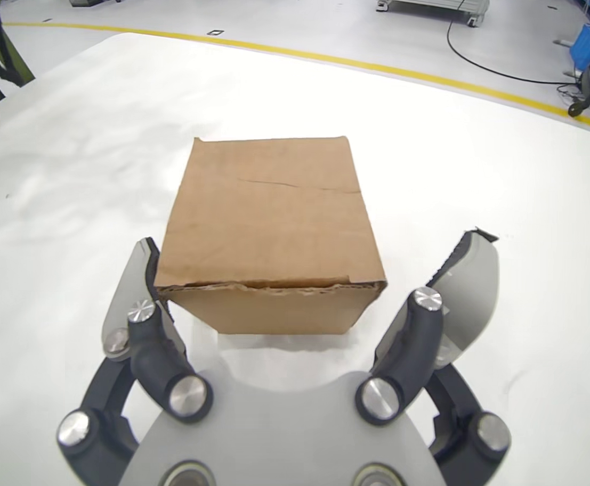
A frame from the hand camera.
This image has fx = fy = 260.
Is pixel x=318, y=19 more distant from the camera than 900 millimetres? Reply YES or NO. YES
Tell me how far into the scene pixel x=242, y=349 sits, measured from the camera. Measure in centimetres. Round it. 16 centimetres
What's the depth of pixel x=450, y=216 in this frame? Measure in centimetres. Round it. 20 centimetres
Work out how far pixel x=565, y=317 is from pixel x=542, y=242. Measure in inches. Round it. 2 inches
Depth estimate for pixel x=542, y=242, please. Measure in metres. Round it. 0.19 metres
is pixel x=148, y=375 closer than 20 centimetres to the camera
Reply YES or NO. YES
